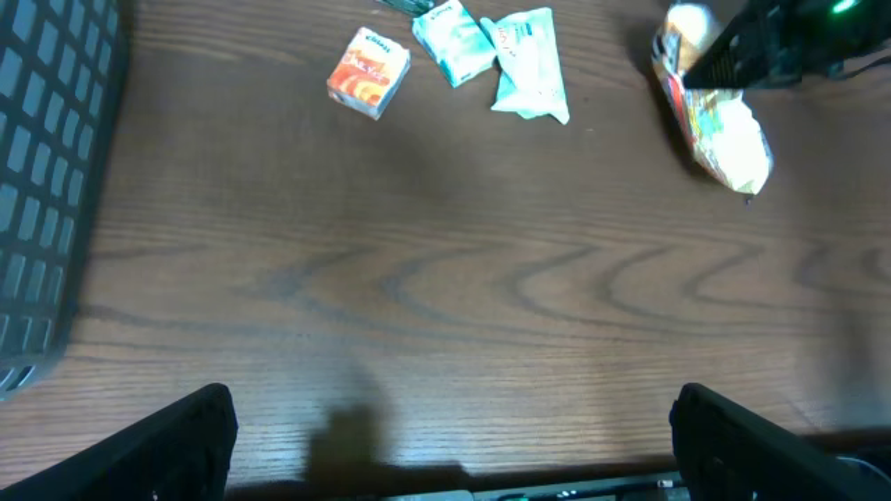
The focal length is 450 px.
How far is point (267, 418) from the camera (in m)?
0.367
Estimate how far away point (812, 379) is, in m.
0.467
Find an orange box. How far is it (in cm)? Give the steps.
Pixel: (376, 61)
Edge pixels: (343, 57), (395, 89)
Span in pixels = √((395 − 343)² + (89 − 57)²) = 61 px
True span ≈ 5.5 cm
Depth = focal length × true span ÷ span in pixels = 450 × 5.5 ÷ 61 = 40.6 cm
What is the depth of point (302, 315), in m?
0.389
